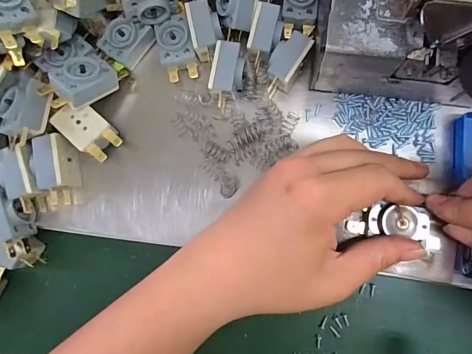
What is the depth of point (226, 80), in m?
0.25
